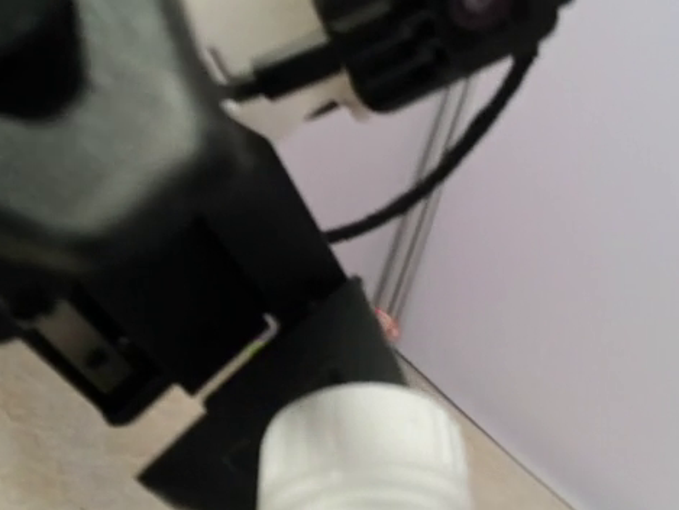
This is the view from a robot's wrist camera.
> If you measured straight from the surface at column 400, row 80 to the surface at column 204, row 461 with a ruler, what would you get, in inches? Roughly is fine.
About 4 in, straight-line.
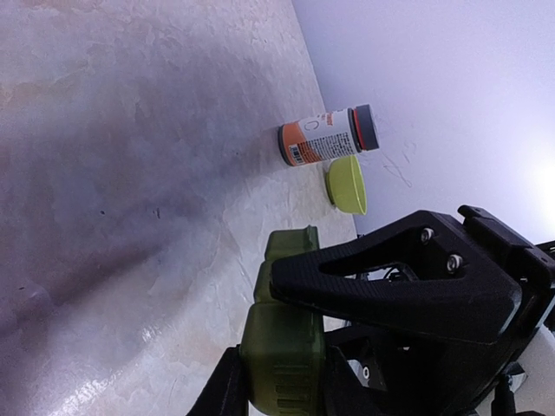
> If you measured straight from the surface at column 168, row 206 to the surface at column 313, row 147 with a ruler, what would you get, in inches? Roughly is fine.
About 8 in, straight-line.
